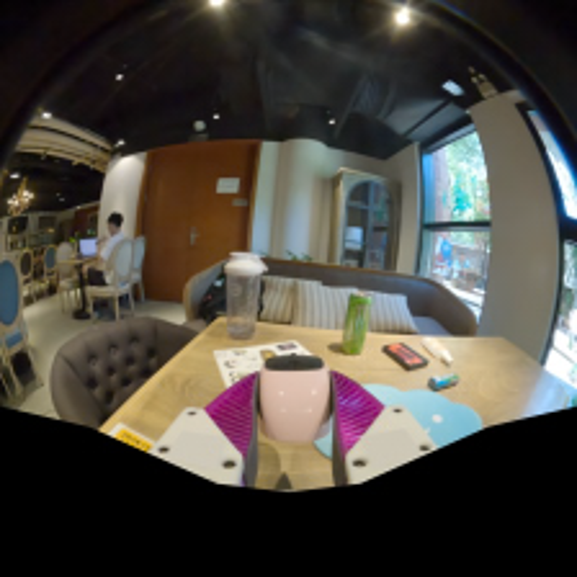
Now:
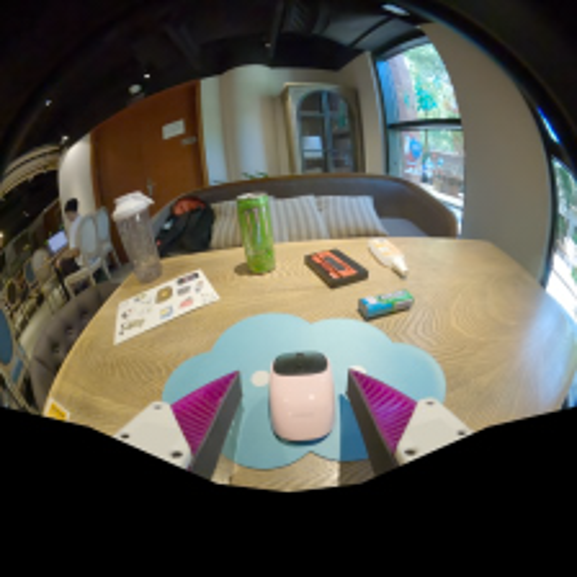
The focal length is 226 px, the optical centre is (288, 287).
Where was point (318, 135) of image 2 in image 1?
[360, 227]
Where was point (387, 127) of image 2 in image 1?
[423, 226]
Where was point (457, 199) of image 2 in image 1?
[477, 300]
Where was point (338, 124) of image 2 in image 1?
[377, 217]
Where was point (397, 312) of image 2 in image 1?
[450, 387]
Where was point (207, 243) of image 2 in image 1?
[258, 312]
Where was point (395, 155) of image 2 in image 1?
[426, 255]
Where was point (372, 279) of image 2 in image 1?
[430, 366]
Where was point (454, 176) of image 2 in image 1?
[477, 279]
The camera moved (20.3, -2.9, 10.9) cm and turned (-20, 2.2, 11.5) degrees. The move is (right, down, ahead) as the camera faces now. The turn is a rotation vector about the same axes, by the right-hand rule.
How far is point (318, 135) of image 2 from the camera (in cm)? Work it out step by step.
Match in image 1: (360, 227)
Lens distortion: too large to triangulate
Estimated depth ≈ 212.5 cm
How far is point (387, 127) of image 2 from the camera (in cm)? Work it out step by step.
Match in image 1: (423, 226)
Lens distortion: too large to triangulate
Estimated depth ≈ 174.2 cm
